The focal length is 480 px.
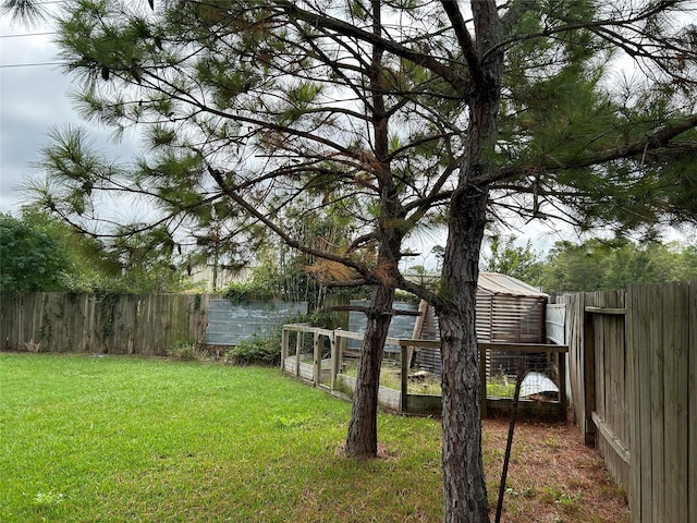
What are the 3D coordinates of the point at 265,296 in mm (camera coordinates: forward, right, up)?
(10617, -1833, -779)

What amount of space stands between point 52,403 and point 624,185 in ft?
21.4

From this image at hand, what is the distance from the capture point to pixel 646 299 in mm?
2291

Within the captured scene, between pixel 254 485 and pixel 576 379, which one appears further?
pixel 576 379

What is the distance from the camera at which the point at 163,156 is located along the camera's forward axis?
3381 mm

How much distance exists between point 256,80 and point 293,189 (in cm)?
105

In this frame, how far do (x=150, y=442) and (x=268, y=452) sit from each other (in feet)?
3.74

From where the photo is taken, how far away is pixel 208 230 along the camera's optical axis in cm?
347

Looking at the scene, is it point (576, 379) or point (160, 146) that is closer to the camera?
point (160, 146)

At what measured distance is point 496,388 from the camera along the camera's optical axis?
5617mm

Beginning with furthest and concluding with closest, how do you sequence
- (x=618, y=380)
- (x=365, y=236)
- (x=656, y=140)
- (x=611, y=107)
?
(x=365, y=236)
(x=618, y=380)
(x=611, y=107)
(x=656, y=140)

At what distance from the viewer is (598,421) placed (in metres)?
3.96

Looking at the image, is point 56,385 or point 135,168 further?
point 56,385

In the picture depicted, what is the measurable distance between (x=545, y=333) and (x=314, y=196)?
5355 millimetres

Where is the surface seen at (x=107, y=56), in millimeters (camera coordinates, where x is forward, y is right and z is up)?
(2797, -1398, 1190)

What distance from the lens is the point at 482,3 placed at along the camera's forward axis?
8.45 feet

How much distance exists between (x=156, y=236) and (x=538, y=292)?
23.8 ft

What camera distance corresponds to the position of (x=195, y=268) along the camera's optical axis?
368 centimetres

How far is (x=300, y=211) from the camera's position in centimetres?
461

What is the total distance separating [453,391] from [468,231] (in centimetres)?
84

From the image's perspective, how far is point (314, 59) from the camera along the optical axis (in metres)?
3.59

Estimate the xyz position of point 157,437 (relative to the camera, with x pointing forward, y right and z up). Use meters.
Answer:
(4.54, -1.80, -1.65)

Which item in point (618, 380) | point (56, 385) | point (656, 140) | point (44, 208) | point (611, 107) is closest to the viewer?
point (656, 140)
